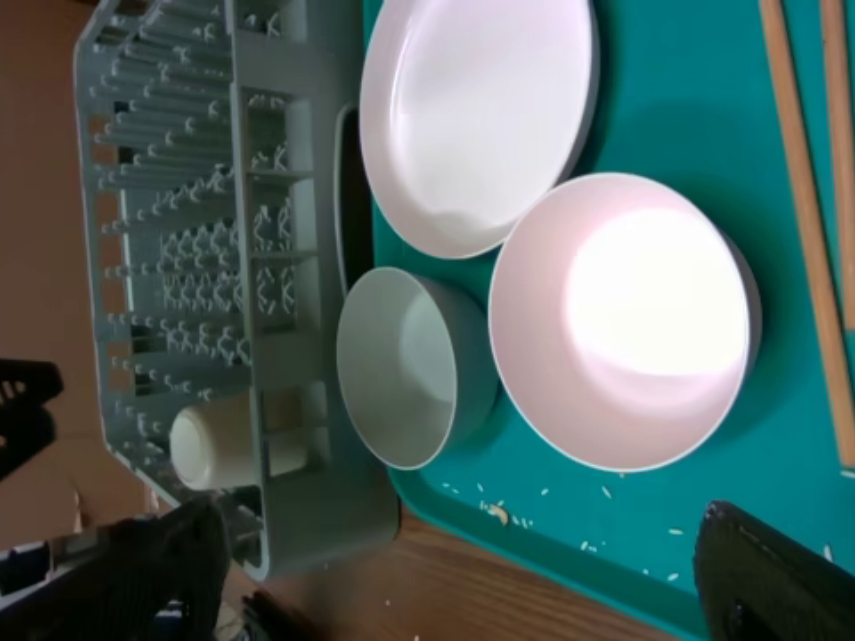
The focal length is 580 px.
What offset, measured in the gripper's frame, separates the fingertips from the teal tray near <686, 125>? Tell me briefly.

I'd say 0.097 m right, 0.044 m up and 0.188 m forward.

Do I correct left or right to get aligned with the thin wooden chopstick near <829, 332>? Tell me briefly.

I'm going with right.

Along the approach axis, how far is the thin wooden chopstick near <829, 332> ahead of the jaws? Tell me briefly.

0.118 m ahead.

